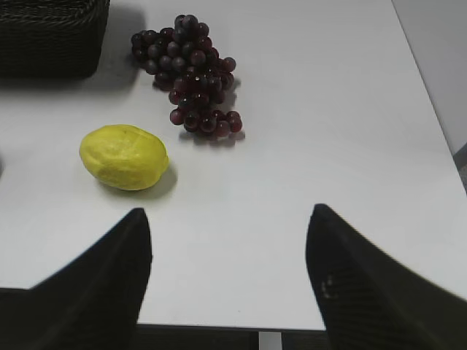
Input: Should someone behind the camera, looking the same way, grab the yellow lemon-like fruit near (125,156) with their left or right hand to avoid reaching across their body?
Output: left
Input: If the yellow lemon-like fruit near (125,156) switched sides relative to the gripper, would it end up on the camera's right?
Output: yes
